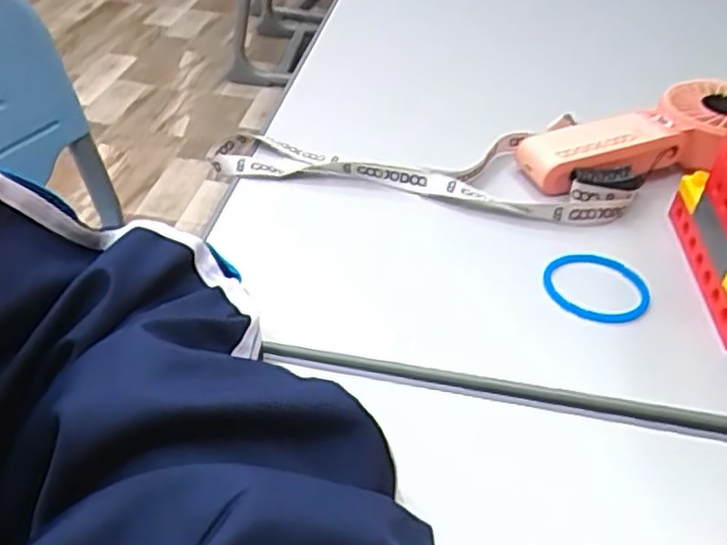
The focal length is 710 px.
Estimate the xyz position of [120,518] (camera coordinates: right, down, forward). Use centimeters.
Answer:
(-7.6, 7.6, 21.6)

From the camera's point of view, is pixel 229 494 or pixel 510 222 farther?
pixel 510 222

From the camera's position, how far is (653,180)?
489mm

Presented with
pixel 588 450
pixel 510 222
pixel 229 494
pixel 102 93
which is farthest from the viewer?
pixel 102 93

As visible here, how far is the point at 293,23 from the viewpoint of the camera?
225.2cm

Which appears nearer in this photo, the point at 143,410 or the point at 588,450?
the point at 143,410

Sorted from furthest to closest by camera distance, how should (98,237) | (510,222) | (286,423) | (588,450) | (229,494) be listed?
(510,222) > (588,450) > (98,237) > (286,423) > (229,494)

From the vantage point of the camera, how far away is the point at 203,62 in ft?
7.15

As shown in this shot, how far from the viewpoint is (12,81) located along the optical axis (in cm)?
65.3

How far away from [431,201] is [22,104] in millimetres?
440

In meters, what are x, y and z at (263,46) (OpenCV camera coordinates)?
(-0.327, -0.737, 2.294)

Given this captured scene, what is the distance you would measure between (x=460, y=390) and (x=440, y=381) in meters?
0.01

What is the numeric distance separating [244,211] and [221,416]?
290mm

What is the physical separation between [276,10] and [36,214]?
2.21 meters

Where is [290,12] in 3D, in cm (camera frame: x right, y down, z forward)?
(-23.8, -85.1, 230.4)

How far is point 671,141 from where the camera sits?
1.556ft

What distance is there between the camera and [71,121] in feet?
2.27

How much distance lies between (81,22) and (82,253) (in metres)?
2.36

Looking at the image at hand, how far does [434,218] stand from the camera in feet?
1.54

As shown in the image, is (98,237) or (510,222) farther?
(510,222)

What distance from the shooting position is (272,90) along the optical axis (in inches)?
72.95

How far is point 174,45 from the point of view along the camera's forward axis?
2104mm

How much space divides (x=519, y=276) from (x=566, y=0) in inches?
20.97
